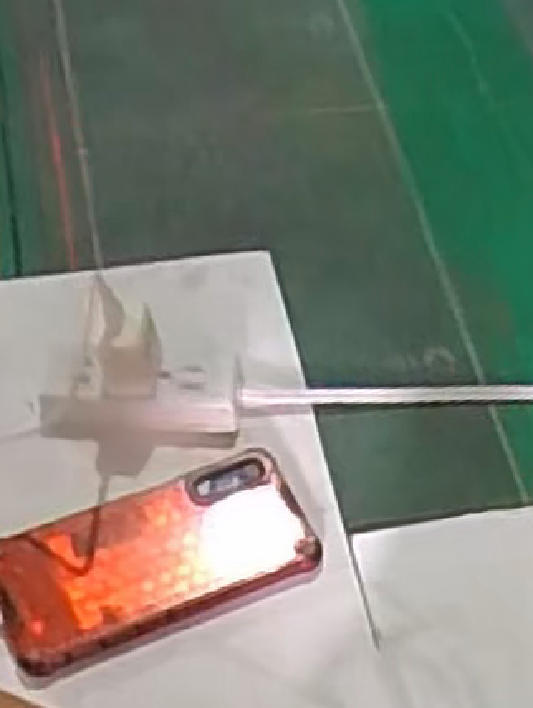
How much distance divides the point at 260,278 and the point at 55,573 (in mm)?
235

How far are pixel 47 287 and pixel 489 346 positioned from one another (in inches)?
10.80

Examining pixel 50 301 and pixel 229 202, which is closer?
pixel 50 301

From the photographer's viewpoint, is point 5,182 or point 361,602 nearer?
point 361,602

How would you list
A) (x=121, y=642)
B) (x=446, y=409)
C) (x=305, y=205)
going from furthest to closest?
(x=305, y=205)
(x=446, y=409)
(x=121, y=642)

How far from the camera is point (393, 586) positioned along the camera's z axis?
0.640 meters

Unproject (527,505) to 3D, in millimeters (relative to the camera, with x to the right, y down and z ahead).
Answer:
(148, 86, 675)

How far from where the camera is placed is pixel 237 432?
700mm

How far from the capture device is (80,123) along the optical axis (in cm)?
88.8

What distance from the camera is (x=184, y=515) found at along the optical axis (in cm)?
65.9

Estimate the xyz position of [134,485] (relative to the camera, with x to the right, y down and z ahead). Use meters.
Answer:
(-0.072, 0.073, 0.675)

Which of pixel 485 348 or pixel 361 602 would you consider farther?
pixel 485 348

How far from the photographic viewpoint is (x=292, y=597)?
63.1cm

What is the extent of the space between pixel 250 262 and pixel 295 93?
18.9 centimetres

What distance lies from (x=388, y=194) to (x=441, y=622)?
33.3 cm

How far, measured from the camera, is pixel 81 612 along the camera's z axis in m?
0.619

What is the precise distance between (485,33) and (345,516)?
449 mm

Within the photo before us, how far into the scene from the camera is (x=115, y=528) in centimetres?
65.3

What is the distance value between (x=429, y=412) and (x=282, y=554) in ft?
0.450

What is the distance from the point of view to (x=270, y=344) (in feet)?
2.449

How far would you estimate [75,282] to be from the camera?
76.9 cm

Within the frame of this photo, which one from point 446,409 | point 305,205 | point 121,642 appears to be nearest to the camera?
point 121,642

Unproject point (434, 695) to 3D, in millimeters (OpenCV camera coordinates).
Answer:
(85, 175, 602)
